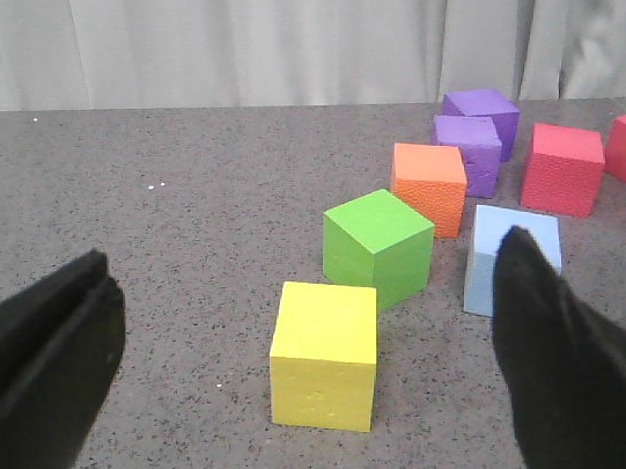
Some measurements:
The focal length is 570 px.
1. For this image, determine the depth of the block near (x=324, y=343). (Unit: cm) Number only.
32.5
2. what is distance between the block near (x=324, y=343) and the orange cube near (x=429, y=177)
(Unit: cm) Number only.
20.0
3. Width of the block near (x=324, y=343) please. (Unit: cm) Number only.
5.9
